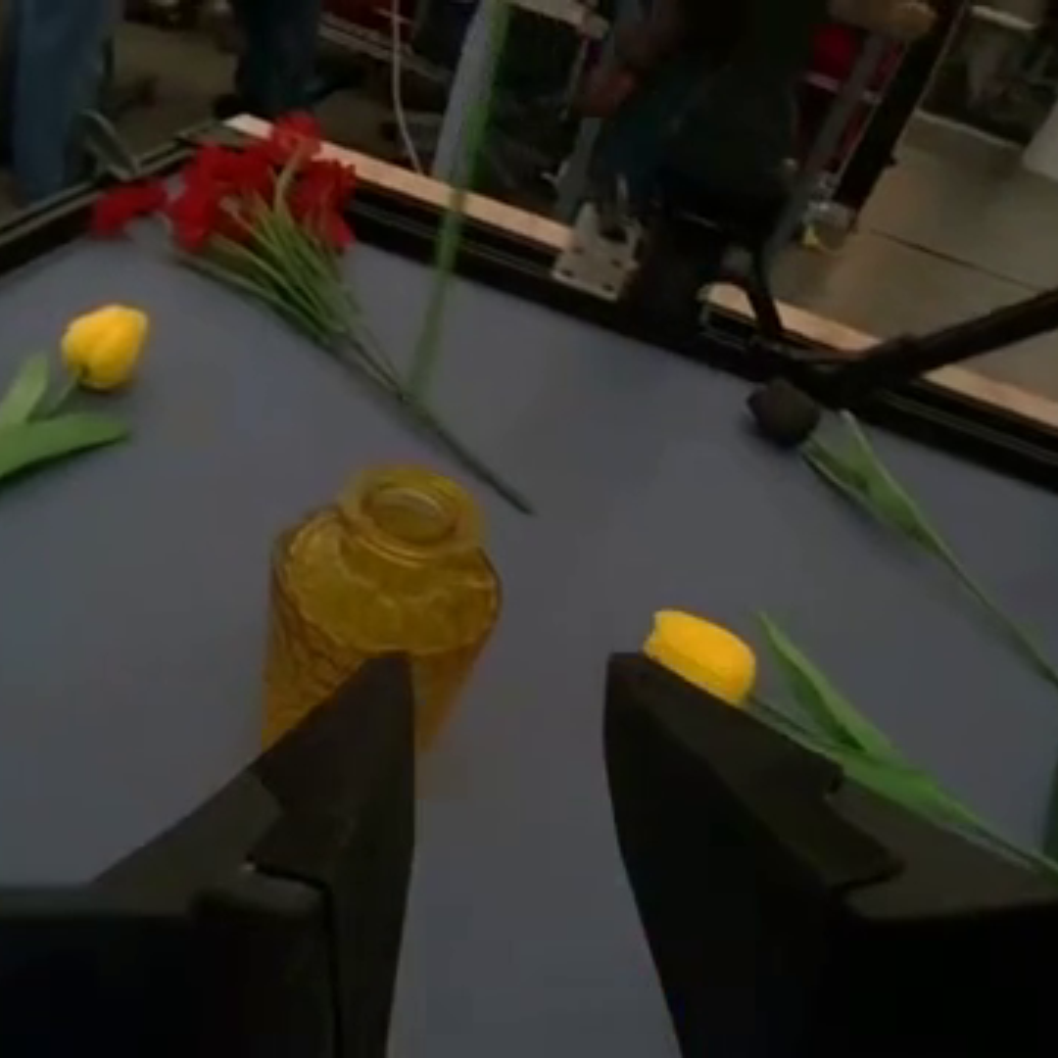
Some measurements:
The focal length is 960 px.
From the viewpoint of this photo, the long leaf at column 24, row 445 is 41cm away.
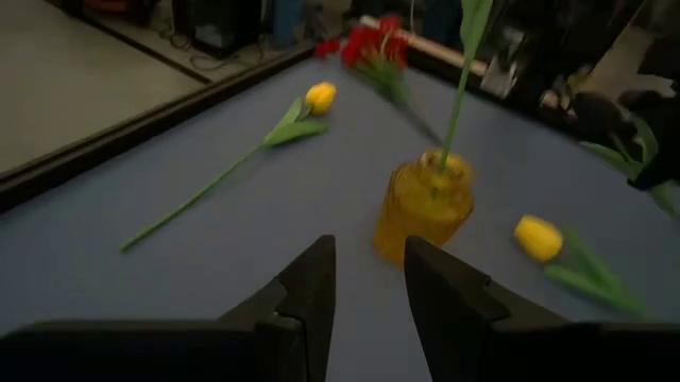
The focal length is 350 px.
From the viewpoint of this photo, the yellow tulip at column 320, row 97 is 46cm away.
